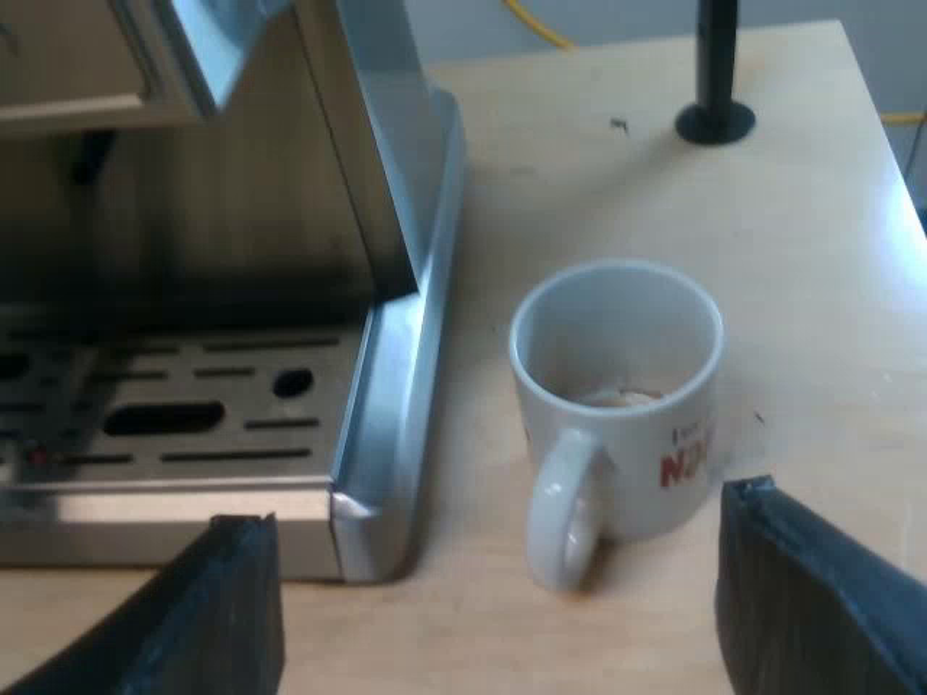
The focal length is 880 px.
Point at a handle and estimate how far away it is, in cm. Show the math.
Position in the image: (568, 510)
Endpoints: (551, 588), (582, 434)
Apparent size = sqrt((582 - 551)**2 + (588 - 434)**2) = 157 px
Physical size ~ 5.8 cm
Depth = focal length * physical size / apparent size = 880 * 5.8 / 157 = 32.5 cm
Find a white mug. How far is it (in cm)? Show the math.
Position in the image: (616, 343)
Endpoints: (609, 261), (634, 539)
Apparent size = sqrt((634 - 609)**2 + (539 - 261)**2) = 279 px
Physical size ~ 11.8 cm
Depth = focal length * physical size / apparent size = 880 * 11.8 / 279 = 37.2 cm
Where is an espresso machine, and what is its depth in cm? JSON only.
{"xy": [233, 173], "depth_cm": 39.1}
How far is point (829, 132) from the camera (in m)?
0.543
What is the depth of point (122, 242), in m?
0.429
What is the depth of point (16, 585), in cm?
40.6
